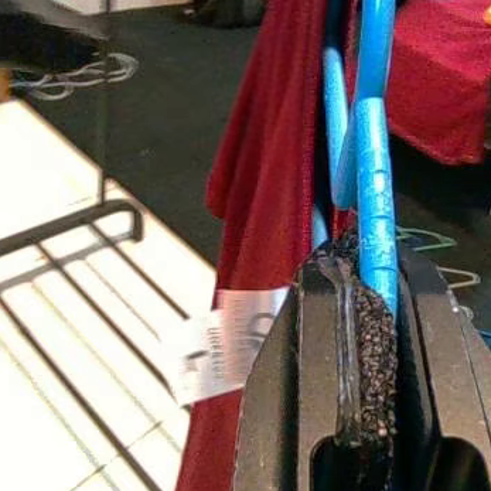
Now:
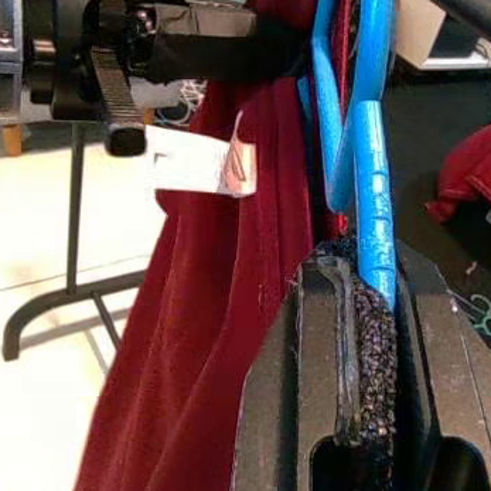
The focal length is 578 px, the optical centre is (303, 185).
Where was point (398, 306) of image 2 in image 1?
on the gripper
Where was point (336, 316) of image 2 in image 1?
on the gripper
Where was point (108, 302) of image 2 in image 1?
out of view
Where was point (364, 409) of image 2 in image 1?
on the gripper
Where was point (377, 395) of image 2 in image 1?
on the gripper
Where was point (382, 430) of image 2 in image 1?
on the gripper
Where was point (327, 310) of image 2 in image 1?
on the gripper
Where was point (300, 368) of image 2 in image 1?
on the gripper
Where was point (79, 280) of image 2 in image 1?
out of view
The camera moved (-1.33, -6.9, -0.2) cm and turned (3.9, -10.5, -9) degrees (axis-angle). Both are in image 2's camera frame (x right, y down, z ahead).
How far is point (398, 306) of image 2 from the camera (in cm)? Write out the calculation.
In image 1: it moves with the camera, so can't triangulate
Depth by eye ≈ 8.2 cm
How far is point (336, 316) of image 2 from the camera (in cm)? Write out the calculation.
In image 1: it moves with the camera, so can't triangulate
Depth by eye ≈ 7.7 cm
